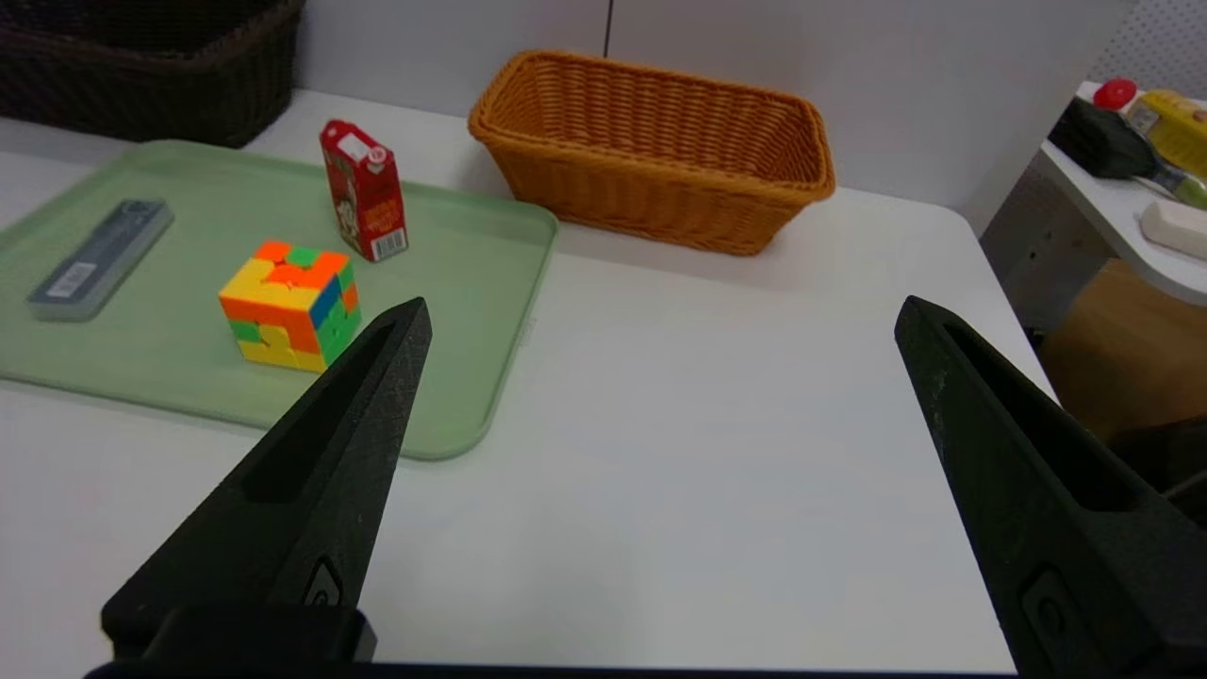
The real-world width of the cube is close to 8.3 cm.
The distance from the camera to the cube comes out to 34.9 cm.
